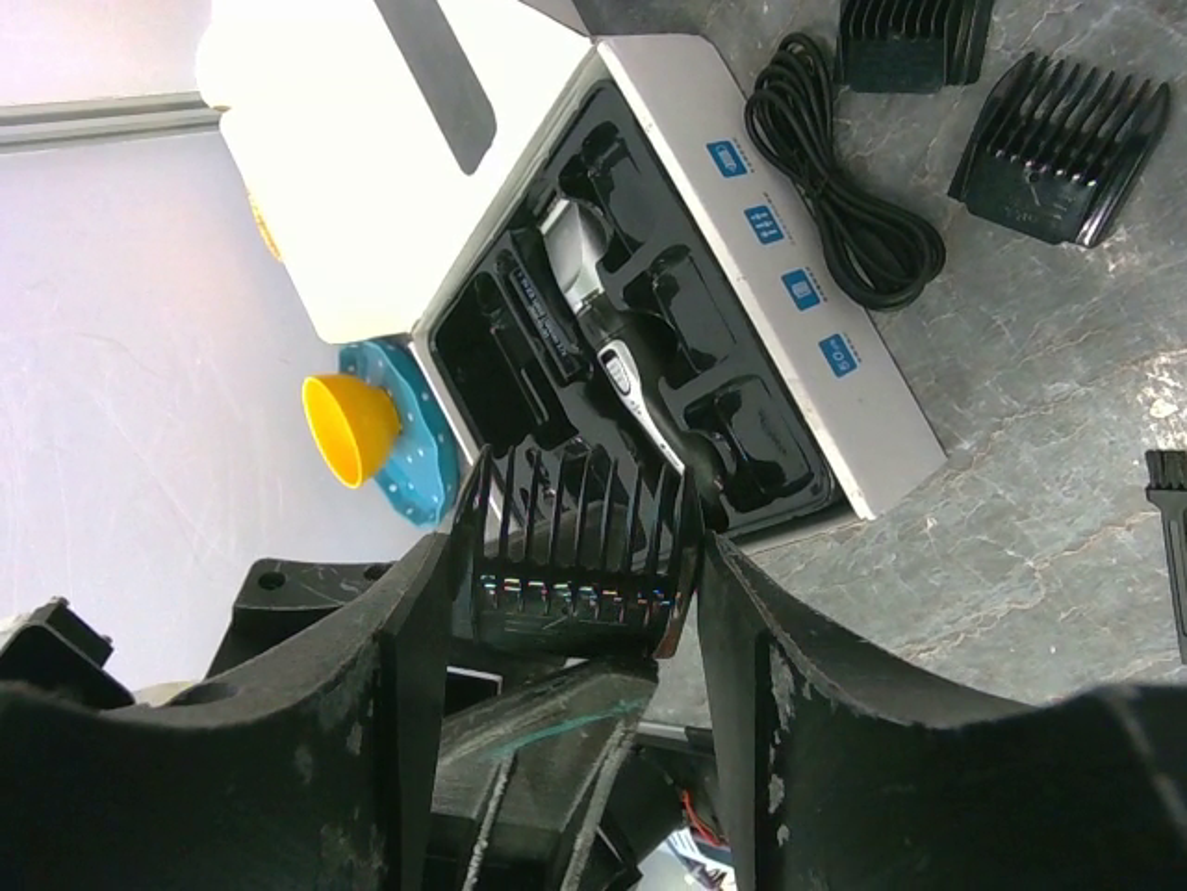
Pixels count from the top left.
Could a parallel gripper set to 0.1 meters close around the comb attachment seen at (1065, 134)? Yes or no?
Yes.

I want to know how far the comb attachment seen at (1065, 134) is from the white box seen at (381, 227).
I'd say 0.371 meters.

Along the viewing direction, how far away is the comb attachment seen at (1065, 134)?
Somewhere near 0.217 meters.

